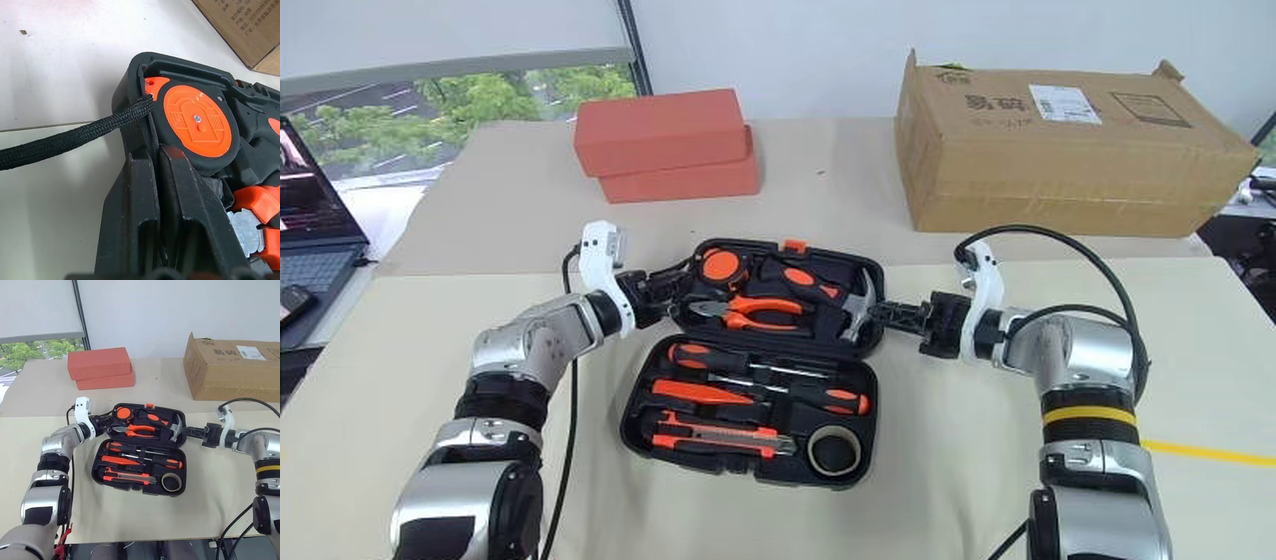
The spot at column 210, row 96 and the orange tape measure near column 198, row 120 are 1.0in apart.
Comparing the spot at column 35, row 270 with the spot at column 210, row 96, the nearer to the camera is the spot at column 35, row 270.
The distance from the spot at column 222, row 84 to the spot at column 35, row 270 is 5.8in.
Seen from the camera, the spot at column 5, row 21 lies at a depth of 5.7in.
